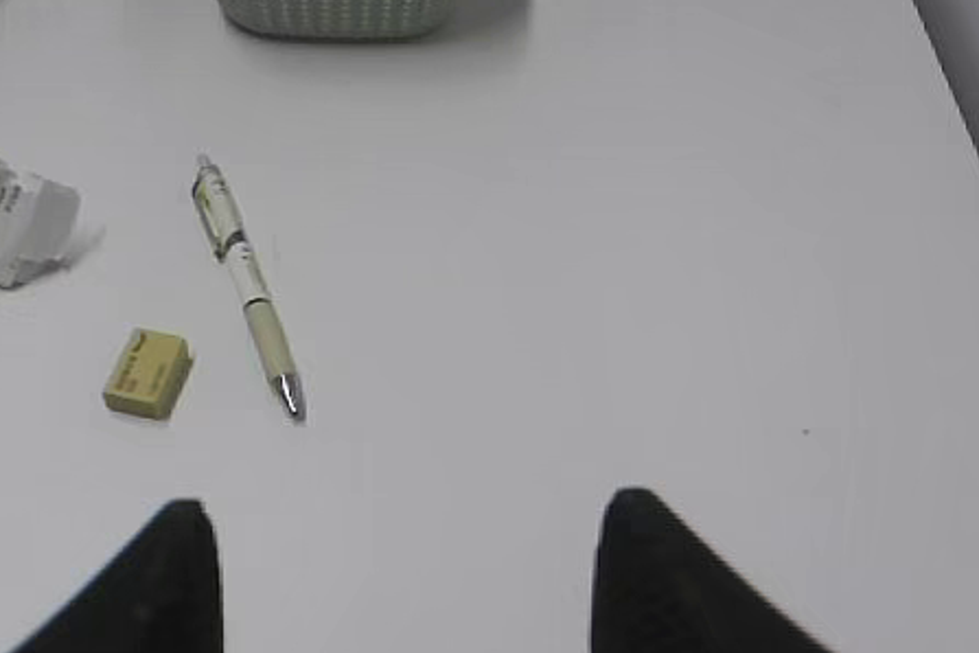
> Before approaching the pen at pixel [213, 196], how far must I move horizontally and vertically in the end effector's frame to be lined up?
To center the pen at pixel [213, 196] on the tool axis, the gripper moves 3.1 in to the left and 2.2 in down.
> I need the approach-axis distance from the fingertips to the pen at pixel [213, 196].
The pen at pixel [213, 196] is 13.8 in ahead.
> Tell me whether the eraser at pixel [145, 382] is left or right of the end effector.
Left, that's it.
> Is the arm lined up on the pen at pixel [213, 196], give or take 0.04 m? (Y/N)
N
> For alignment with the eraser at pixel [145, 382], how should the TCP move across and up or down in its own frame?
You'd move 3.7 in to the left and 4.0 in down.
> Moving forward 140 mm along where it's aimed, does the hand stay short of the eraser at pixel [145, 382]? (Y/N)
Y
